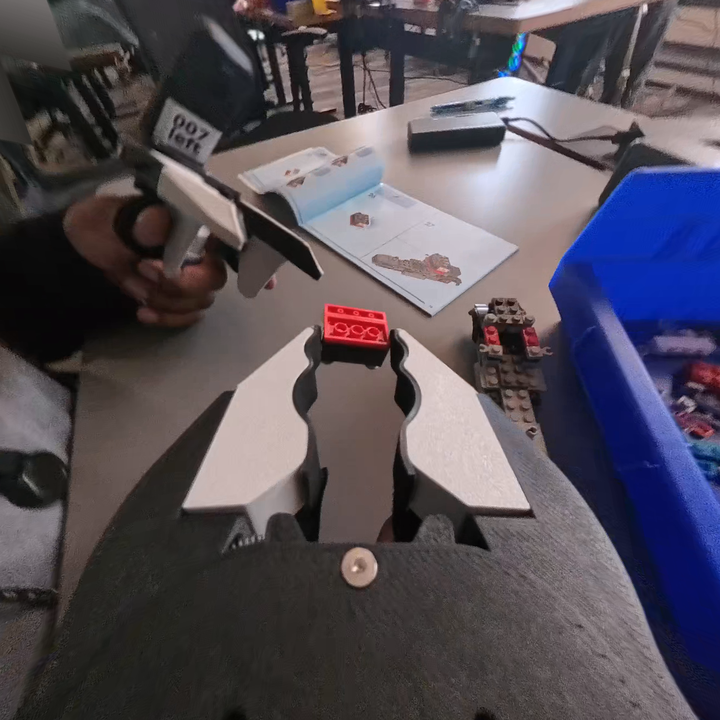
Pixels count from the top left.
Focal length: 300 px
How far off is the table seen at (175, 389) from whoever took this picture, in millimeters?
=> 229 millimeters
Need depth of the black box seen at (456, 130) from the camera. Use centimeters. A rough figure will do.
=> 41 centimeters
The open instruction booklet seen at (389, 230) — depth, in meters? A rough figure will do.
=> 0.32 meters
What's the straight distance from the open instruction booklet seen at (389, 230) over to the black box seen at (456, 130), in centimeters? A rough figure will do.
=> 22 centimeters
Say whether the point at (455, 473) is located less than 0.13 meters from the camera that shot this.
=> yes
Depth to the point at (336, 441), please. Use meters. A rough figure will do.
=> 0.20 meters
